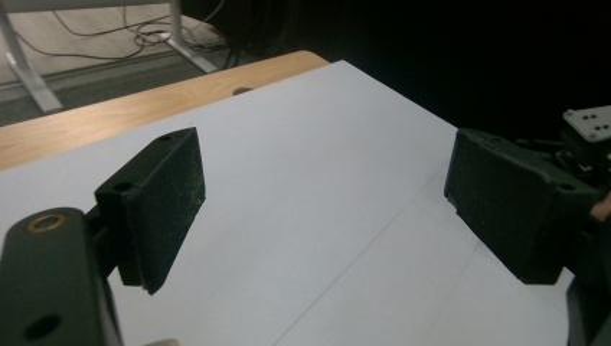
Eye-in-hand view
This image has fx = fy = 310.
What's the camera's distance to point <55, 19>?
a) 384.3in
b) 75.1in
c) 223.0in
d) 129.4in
b
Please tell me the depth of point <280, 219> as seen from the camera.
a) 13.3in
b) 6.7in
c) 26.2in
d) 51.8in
a
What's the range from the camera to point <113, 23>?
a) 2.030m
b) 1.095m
a
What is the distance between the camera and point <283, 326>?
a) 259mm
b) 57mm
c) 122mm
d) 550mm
a
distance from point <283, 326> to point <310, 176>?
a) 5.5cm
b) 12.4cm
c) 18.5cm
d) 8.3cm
c
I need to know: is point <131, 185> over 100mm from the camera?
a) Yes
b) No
b
